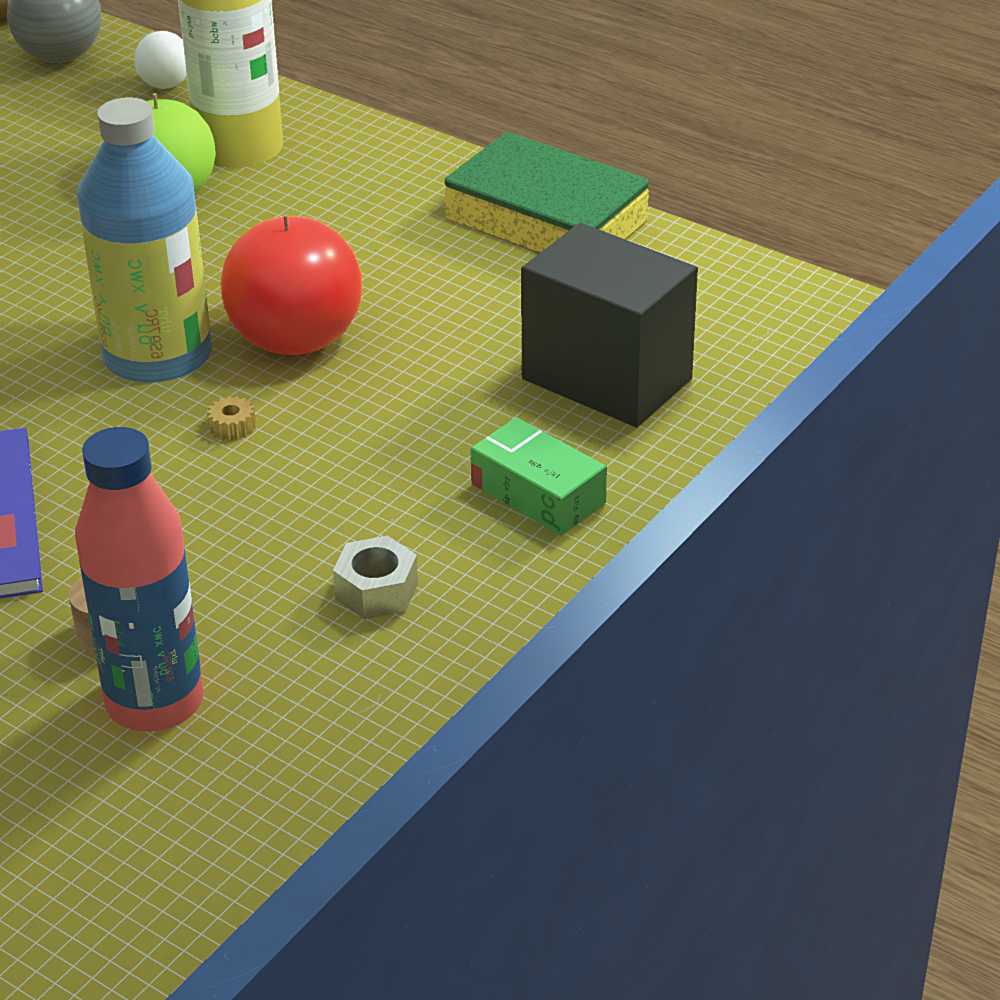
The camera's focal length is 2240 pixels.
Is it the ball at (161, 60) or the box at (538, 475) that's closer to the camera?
The box is nearer the lens.
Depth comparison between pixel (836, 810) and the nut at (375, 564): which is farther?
The more distant is pixel (836, 810).
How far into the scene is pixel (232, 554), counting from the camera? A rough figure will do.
About 1.2 meters from the camera.
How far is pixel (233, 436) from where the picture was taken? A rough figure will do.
Depth: 1.3 meters.
